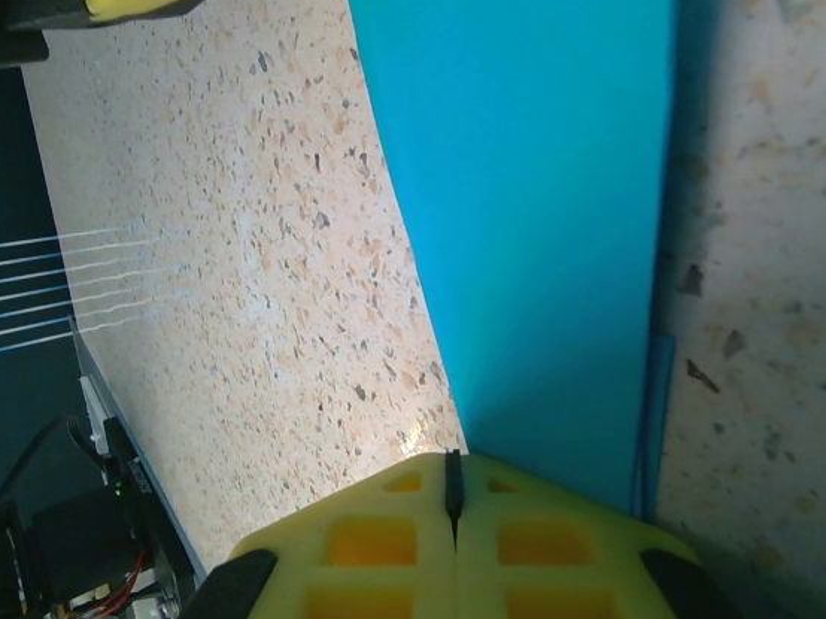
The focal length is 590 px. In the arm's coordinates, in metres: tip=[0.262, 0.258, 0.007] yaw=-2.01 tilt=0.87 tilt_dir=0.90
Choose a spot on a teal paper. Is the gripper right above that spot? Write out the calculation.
Teal paper: pixel (515, 26)
Going straight down, the gripper lands at: (479, 475)
Offset right in the image ≈ 0.011 m
Offset up in the image ≈ 0.067 m
Image right, in the arm's axes = (cos(yaw), sin(yaw)) = (cos(-2.01), sin(-2.01)) = (-0.425, -0.905)
Image up, in the arm's axes = (-sin(yaw), cos(yaw)) = (0.905, -0.425)
Move = offset right · image right + offset up · image up = 0.011 · (-0.425, -0.905) + 0.067 · (0.905, -0.425) = (0.056, -0.038) m
Goal = tip + move = (0.262, 0.258) + (0.056, -0.038) = (0.318, 0.220) m
Distance to move = √(0.056² + (-0.038)²) = 0.068 m
Lined up (within 0.02 m)? 0.068 ≥ 0.02, so no
